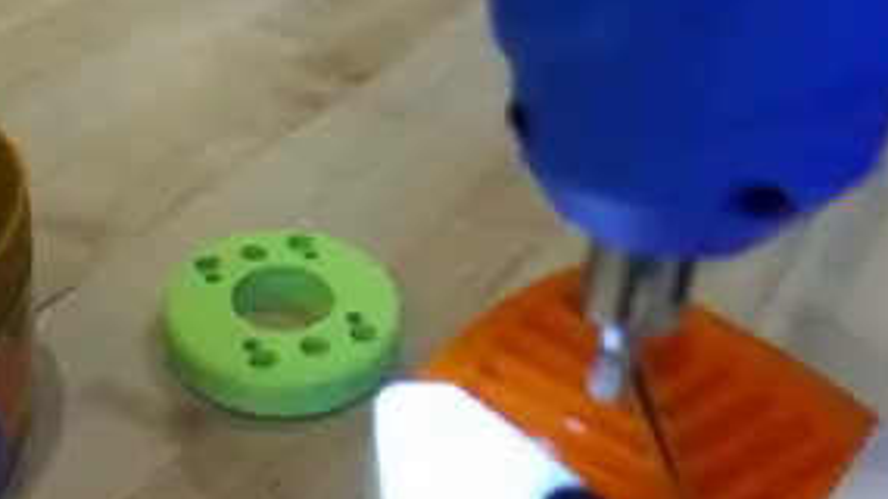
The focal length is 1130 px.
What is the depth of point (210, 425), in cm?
39.3
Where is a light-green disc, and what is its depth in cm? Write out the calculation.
Position in the image: (278, 297)
Edge pixels: (166, 324), (400, 324)
Apparent size = 400 - 166 = 234 px
Physical size ≈ 8.4 cm
Distance from the camera = focal length · physical size / apparent size = 1130 · 8.4 / 234 = 40.6 cm
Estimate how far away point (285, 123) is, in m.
0.553
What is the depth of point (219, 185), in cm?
51.0
